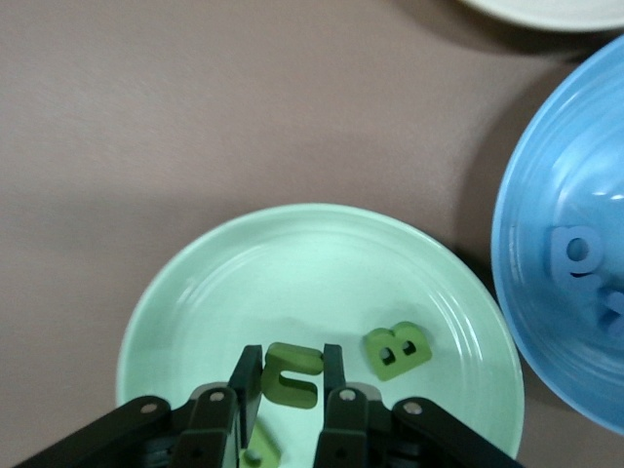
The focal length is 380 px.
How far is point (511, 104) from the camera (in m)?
0.187
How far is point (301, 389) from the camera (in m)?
0.151
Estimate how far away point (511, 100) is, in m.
0.187
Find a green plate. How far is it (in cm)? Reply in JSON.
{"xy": [304, 275], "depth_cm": 19.7}
